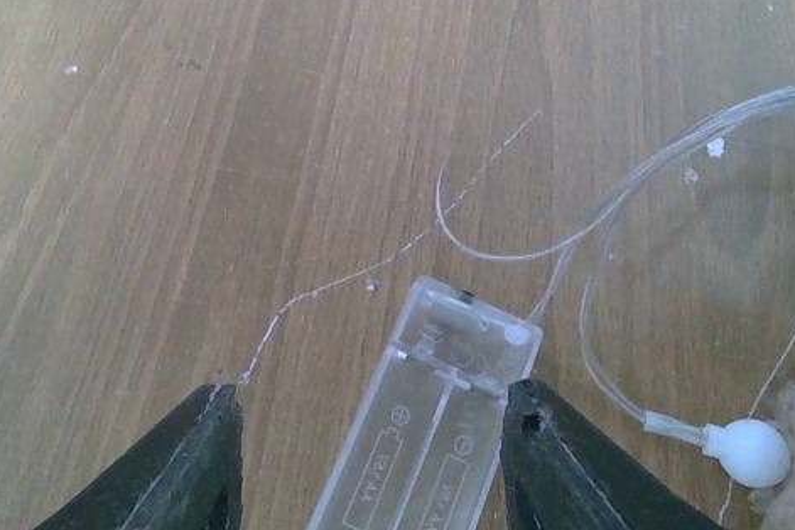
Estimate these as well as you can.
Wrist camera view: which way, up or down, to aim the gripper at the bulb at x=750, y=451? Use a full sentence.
For pointing at the bulb at x=750, y=451, the required shift in the wrist image is down.

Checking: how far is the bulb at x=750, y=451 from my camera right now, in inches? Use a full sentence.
The distance from the camera to the bulb at x=750, y=451 comes out to 6.3 inches.

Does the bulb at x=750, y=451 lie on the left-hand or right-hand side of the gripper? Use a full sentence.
Relative to the gripper, the bulb at x=750, y=451 is on the right.

